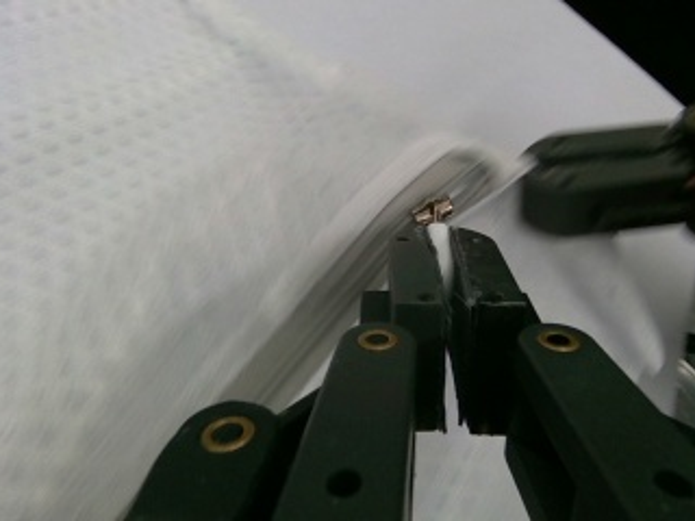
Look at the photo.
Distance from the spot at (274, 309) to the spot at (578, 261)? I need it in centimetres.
13.8

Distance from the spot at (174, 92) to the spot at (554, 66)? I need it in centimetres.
22.2

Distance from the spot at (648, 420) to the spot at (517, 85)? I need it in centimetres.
23.3

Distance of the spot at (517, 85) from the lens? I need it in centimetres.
24.7

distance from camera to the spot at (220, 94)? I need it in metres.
0.170

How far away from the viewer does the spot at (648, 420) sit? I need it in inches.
2.1

